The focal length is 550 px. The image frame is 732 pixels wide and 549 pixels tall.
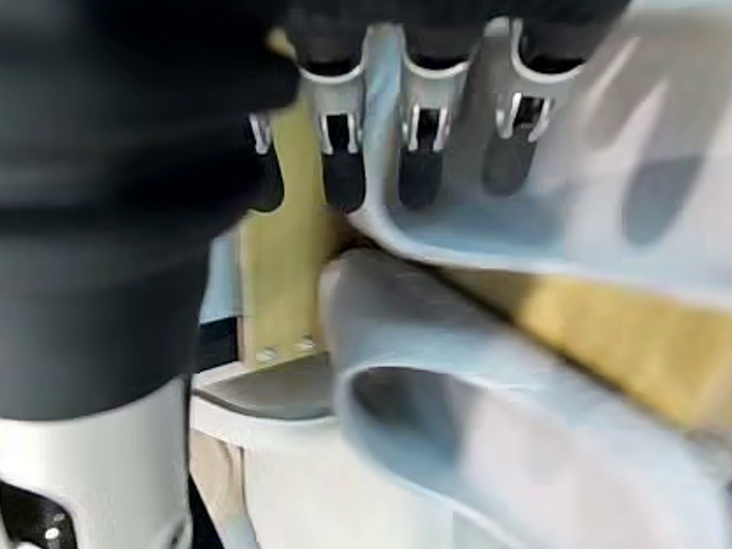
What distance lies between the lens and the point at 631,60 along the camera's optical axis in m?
0.132

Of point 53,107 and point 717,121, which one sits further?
point 717,121

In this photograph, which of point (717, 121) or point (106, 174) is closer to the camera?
point (106, 174)

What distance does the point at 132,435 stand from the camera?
0.167 ft

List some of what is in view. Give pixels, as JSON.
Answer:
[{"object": "pale grey open-toe rubber slipper", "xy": [690, 165]}, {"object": "mate", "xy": [532, 446]}]

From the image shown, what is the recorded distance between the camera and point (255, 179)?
0.065 metres

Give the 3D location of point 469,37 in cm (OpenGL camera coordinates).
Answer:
(1.9, 4.4, -10.9)

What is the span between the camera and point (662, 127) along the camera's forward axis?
132mm

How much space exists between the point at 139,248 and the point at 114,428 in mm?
18

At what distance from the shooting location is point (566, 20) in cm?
8.0

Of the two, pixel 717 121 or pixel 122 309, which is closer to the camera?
pixel 122 309

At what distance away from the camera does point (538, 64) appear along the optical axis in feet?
0.369

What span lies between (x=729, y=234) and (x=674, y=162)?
0.064ft

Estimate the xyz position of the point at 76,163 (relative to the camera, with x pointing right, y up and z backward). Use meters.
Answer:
(-0.026, 0.010, -0.049)

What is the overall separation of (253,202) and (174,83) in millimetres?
18

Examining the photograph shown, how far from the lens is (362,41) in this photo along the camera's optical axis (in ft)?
0.370

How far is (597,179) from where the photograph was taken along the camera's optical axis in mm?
141
